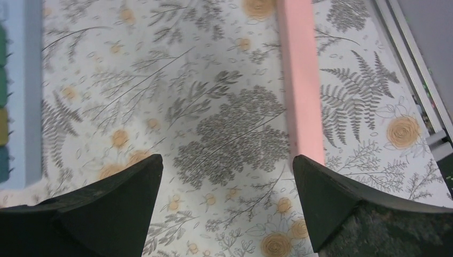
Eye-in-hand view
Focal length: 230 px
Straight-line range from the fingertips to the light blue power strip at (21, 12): 28.4 cm.
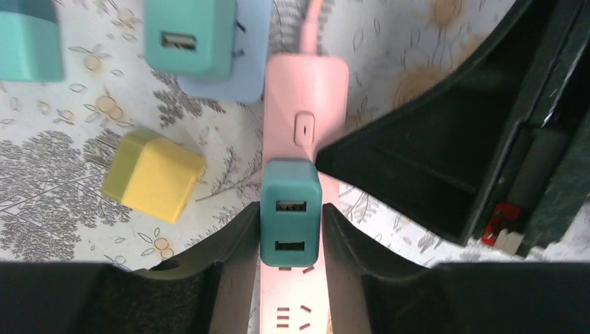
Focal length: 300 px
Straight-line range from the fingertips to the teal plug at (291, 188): 2.5 cm.
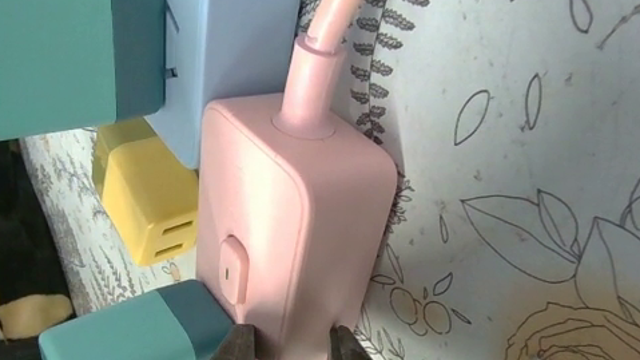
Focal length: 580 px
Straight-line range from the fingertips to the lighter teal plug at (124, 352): 4.2 cm.
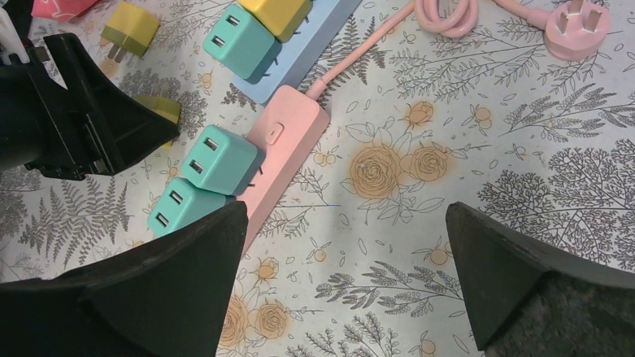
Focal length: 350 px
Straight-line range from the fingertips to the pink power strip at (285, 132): 13.7 cm.
